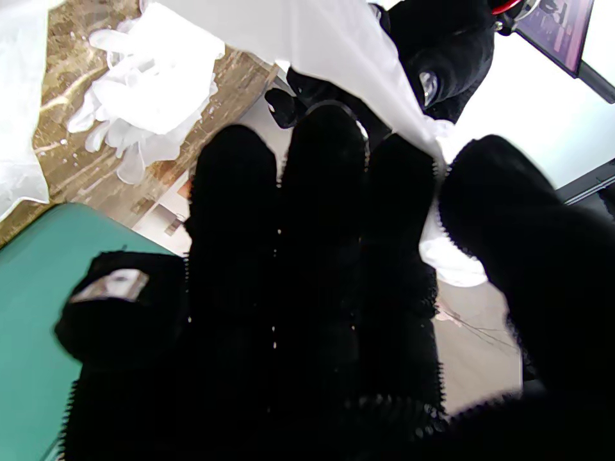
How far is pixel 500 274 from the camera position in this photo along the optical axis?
0.223ft

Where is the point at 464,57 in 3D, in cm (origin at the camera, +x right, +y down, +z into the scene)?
(8.1, -8.9, 17.9)

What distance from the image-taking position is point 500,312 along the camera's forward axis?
1213 millimetres

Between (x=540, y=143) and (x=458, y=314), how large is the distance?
8.351 feet

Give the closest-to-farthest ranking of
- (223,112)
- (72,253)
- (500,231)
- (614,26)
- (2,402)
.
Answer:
(500,231), (2,402), (72,253), (223,112), (614,26)

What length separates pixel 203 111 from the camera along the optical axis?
0.627 meters

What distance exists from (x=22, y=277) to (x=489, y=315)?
4.108 feet

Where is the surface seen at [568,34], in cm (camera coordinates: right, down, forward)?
(58.3, -43.6, 76.8)

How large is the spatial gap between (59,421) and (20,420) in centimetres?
2.7

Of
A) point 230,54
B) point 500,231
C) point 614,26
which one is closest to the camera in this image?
point 500,231

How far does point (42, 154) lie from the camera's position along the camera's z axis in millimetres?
291

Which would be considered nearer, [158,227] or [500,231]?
[500,231]

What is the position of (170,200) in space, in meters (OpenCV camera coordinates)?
(-0.325, -0.072, 0.834)

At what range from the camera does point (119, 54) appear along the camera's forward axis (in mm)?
291

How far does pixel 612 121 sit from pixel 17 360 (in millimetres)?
3819

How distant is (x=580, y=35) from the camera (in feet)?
2.526

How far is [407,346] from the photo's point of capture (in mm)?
91

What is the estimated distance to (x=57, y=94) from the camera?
0.856ft

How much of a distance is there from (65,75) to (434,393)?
0.311 metres

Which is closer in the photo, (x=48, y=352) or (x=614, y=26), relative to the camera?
(x=48, y=352)

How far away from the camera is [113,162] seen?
1.367ft

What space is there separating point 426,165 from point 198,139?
0.678 meters

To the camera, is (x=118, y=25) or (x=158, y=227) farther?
(x=158, y=227)
